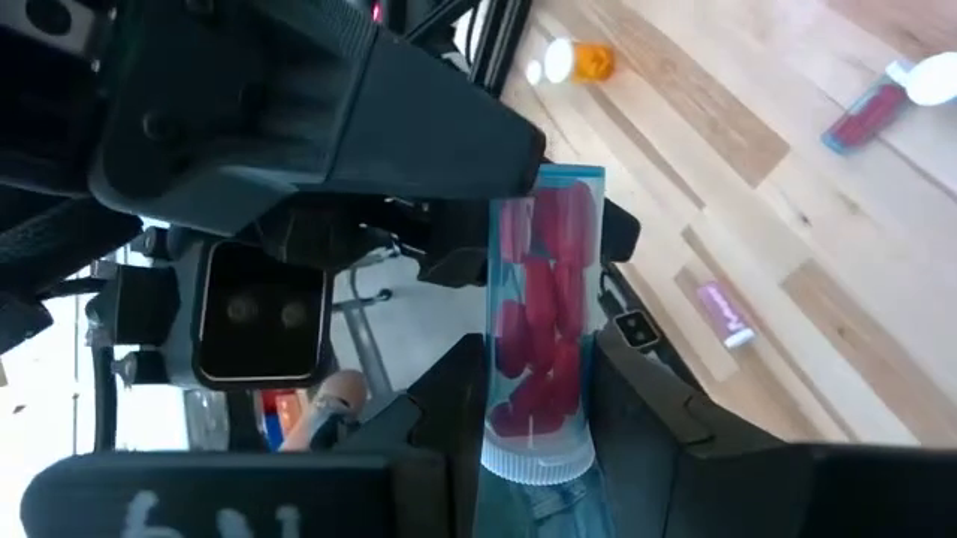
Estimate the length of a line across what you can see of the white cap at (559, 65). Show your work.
Actual span ≈ 4.4 cm
Opposite edges: (559, 39), (559, 81)
Span in the image = 81 − 39 = 42 px
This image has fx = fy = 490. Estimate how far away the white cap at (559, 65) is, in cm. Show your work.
Distance from the camera = focal length × actual span ÷ span in the image = 490 × 4.4 ÷ 42 = 51.3 cm
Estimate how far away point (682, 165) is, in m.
0.487
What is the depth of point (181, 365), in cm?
13.8
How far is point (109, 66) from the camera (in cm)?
9.1
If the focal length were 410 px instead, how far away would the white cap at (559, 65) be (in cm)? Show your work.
Distance from the camera = focal length × actual span ÷ span in the image = 410 × 4.4 ÷ 42 = 43.0 cm
